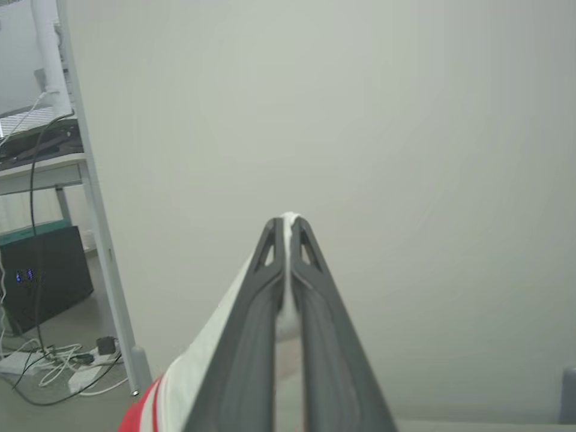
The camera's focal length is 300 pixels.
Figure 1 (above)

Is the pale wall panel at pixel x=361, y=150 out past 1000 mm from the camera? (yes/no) no
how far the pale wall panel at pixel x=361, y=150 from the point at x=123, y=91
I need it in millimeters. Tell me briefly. 510 mm or so.
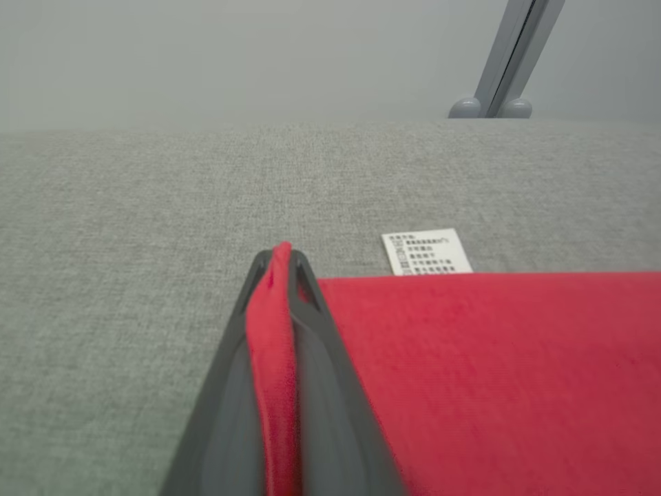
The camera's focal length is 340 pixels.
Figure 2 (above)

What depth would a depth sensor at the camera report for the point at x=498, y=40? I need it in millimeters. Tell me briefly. About 419 mm from the camera.
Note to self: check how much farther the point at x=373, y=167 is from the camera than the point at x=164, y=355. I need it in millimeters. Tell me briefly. Roughly 68 mm farther from the camera.
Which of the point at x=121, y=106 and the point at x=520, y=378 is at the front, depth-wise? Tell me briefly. The nearer one is the point at x=520, y=378.
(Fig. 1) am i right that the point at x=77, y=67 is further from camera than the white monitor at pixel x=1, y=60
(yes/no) no
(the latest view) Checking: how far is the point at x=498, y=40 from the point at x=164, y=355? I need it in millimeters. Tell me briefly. 502 mm or so.
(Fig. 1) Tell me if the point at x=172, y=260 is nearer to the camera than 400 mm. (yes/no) no
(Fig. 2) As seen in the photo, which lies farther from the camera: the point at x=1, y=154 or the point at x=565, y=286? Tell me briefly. Probably the point at x=1, y=154.
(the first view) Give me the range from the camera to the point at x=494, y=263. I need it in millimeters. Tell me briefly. It's roughly 504 mm from the lens.
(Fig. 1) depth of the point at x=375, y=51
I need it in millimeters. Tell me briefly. Estimated at 474 mm.
